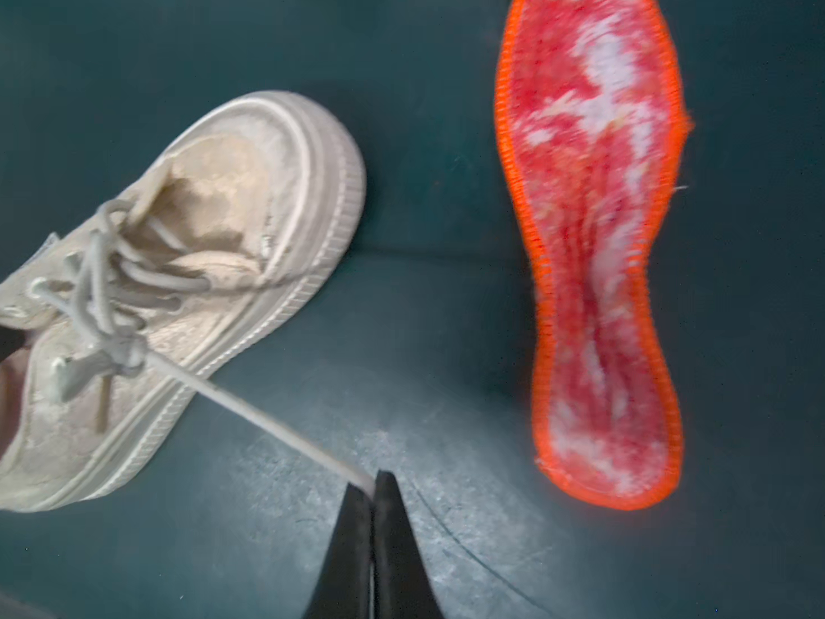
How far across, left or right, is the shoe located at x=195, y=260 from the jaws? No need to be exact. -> left: 8cm
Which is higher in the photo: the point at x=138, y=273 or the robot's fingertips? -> the point at x=138, y=273
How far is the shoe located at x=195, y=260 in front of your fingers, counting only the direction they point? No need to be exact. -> ~10cm
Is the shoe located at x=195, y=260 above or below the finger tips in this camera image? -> above
